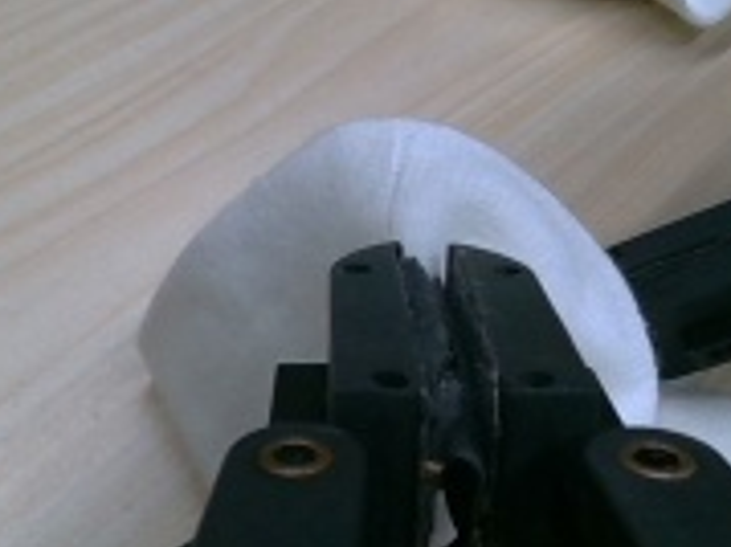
> how much deeper in the frame is the sock at [385, 226] than the point at [549, 418]
Use inches. Leave out the unit.
1.1
> how much deeper in the frame is the point at [226, 132] than the point at [116, 426]
Use inches. Leave out the unit.
1.7
> how much deeper in the frame is the point at [263, 91] than the point at [55, 479]
Use inches. Leave out the unit.
2.3
> Figure out whether the point at [132, 242] or the point at [132, 512] is nearer the camera.
point at [132, 512]
> How distant is the point at [132, 512] from the sock at [385, 226], in inches? Leave out the unit.
3.1
> Distance of the point at [116, 426] relative to the point at [549, 418], in inches? Leave out the unit.
4.2
